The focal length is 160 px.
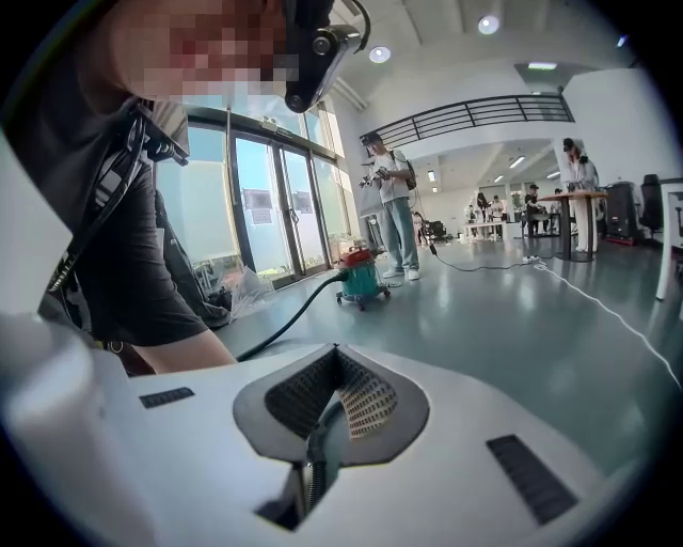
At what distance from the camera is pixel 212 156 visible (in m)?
1.566

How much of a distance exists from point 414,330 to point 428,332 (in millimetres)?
78

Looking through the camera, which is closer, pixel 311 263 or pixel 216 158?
pixel 216 158

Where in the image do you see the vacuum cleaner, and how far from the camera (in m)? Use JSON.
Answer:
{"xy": [361, 277], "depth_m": 1.250}

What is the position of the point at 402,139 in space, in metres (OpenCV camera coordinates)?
(1.811, -3.598, 3.607)

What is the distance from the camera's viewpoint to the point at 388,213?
173.2cm

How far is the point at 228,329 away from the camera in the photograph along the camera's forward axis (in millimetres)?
1234

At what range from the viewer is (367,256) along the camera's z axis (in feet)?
4.206

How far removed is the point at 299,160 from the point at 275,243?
1.736m

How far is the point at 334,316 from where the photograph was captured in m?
1.203

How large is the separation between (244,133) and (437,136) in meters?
4.323

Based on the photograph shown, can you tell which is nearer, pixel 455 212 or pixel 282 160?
pixel 282 160

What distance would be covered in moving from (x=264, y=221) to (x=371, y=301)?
1.887m

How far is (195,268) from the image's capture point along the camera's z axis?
151.6 centimetres

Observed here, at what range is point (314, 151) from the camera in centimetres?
297.7

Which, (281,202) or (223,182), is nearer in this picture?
(223,182)

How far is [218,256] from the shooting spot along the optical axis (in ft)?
5.670

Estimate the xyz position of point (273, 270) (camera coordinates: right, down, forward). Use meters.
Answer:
(-0.962, 0.028, 2.341)
